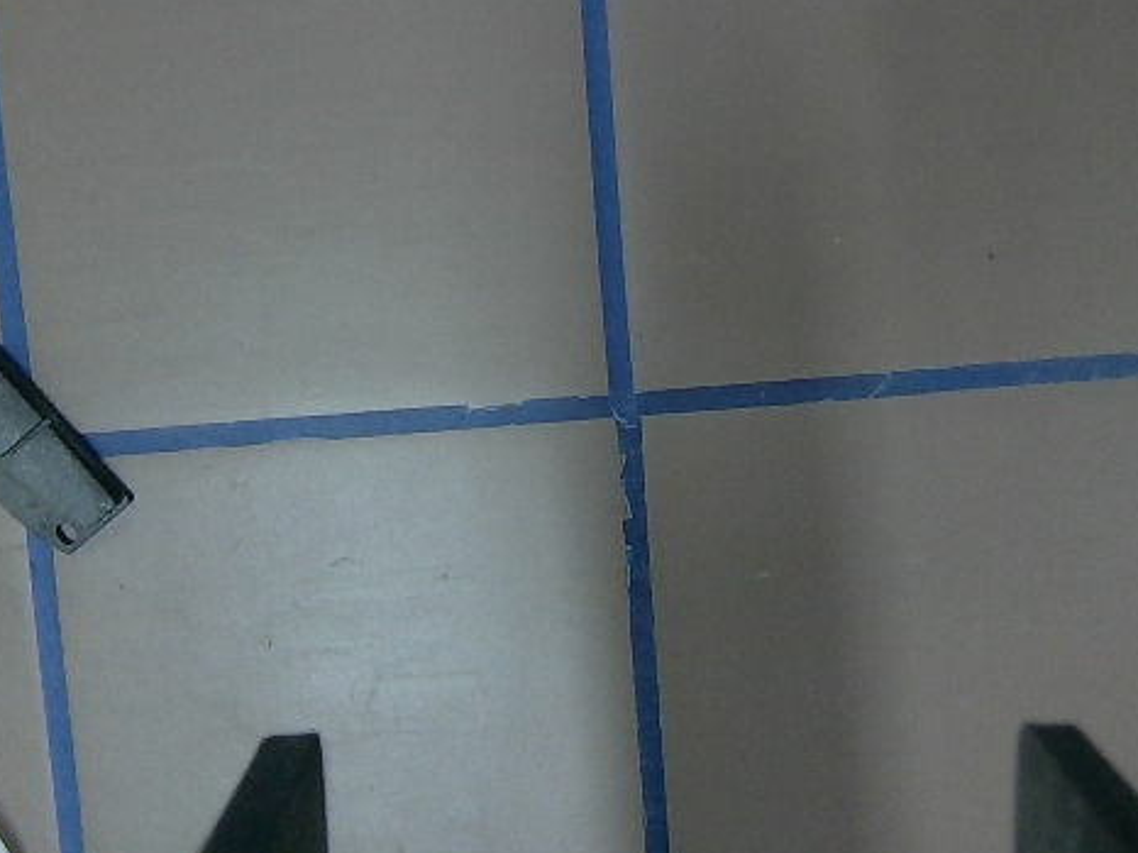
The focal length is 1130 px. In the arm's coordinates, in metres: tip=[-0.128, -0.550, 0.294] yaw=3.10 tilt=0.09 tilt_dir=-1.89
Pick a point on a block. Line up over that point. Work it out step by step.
Block: pixel (25, 443)
Where the gripper would land: (595, 469)
Gap right in the image: about -0.222 m
Gap up in the image: about 0.017 m
Image right, in the arm's axes = (cos(yaw), sin(yaw)) = (cos(3.10), sin(3.10)) = (-0.999, 0.042)
Image up, in the arm's axes = (-sin(yaw), cos(yaw)) = (-0.042, -0.999)
Move = gap right * image right + gap up * image up = -0.222 * (-0.999, 0.042) + 0.017 * (-0.042, -0.999) = (0.221, -0.026) m
Target = tip + move = (-0.128, -0.550) + (0.221, -0.026) = (0.093, -0.576) m
Distance to move = sqrt(0.221^2 + (-0.026)^2) = 0.223 m
Lined up already (within 0.02 m)? 0.223 >= 0.02, so no
